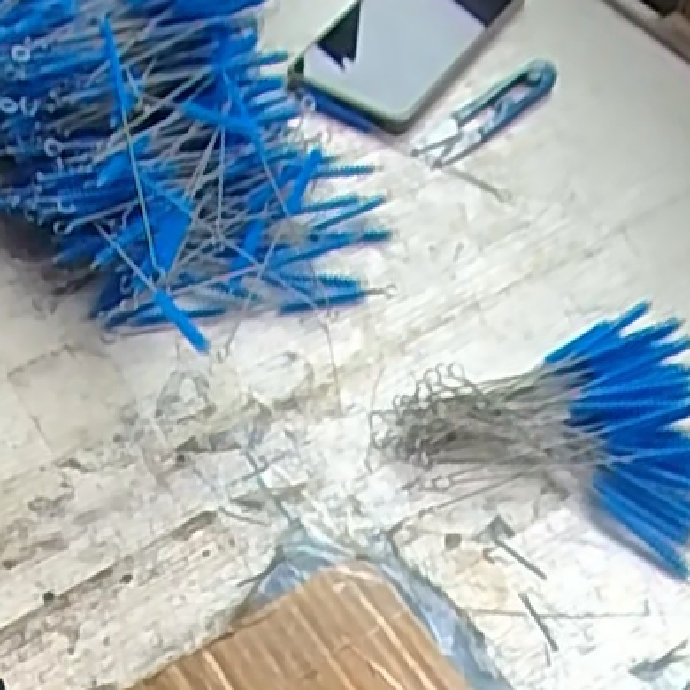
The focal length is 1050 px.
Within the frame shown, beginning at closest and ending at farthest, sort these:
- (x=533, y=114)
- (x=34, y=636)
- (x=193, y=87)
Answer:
(x=34, y=636) < (x=193, y=87) < (x=533, y=114)

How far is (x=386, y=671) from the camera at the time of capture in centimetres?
38.8

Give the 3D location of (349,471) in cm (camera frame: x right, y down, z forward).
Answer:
(0.2, 5.4, 44.9)

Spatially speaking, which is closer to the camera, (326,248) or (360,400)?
(360,400)

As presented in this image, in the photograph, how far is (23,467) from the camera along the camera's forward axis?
0.428 meters

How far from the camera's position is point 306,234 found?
0.518 m

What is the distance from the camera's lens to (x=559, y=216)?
570 mm

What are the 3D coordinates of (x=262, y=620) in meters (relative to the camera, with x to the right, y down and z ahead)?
(-0.031, 0.106, 0.394)

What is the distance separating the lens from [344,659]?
1.278 ft

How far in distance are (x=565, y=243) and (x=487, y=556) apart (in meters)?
0.192

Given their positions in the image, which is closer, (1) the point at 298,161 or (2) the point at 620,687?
(2) the point at 620,687

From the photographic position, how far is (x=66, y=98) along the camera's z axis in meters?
0.493

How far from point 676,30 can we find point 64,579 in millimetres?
494

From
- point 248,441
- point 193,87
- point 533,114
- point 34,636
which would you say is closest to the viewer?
point 34,636

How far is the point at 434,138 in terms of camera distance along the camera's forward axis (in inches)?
23.37

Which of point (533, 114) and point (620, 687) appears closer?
point (620, 687)

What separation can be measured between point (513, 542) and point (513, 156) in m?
0.244

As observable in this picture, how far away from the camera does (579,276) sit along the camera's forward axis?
0.541m

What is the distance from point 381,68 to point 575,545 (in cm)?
87.5

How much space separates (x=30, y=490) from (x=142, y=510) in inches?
1.88

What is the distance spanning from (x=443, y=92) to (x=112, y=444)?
303 mm

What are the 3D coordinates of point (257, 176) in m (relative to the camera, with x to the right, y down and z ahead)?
(-0.044, -0.082, 0.520)

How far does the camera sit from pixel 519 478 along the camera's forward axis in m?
0.453
